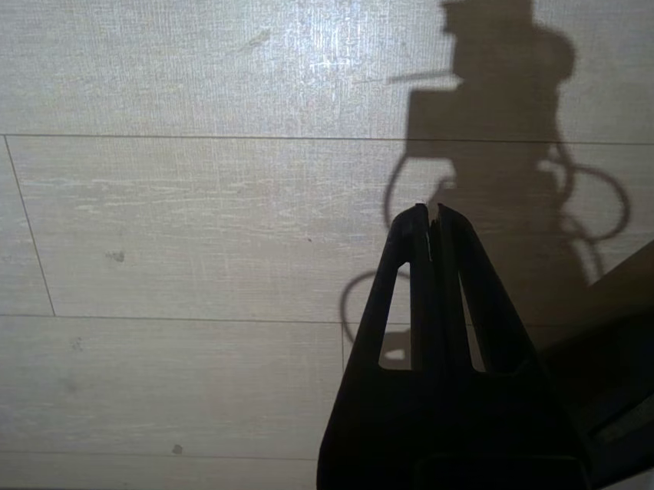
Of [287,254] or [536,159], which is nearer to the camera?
[536,159]

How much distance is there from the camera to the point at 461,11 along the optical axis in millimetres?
405

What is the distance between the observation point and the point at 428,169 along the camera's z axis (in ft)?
1.511

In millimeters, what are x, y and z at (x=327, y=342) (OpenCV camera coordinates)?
(2, 106, 549)

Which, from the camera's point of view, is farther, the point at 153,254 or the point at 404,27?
the point at 153,254

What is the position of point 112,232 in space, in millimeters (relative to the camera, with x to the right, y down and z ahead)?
(-213, -13, 527)

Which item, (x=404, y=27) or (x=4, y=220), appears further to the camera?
(x=4, y=220)

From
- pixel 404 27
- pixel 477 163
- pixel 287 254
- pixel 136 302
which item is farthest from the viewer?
pixel 136 302

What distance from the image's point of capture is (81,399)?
62.4 centimetres

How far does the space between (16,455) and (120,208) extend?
39.2 cm

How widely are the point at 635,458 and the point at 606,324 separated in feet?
0.798

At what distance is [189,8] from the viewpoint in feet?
1.419

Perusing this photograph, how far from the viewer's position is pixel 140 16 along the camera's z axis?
44.1cm

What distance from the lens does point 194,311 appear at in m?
0.553

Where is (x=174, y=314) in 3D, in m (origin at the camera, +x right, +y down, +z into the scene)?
(-0.161, 0.073, 0.557)

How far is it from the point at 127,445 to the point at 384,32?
567mm

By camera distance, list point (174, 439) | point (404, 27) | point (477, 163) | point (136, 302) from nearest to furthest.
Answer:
point (404, 27) < point (477, 163) < point (136, 302) < point (174, 439)

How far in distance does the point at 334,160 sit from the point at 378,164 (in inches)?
1.61

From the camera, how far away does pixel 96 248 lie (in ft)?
1.762

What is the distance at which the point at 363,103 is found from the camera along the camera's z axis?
445mm

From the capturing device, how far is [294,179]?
0.481 meters

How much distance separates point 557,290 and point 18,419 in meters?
0.651

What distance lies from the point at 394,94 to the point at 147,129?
9.01 inches
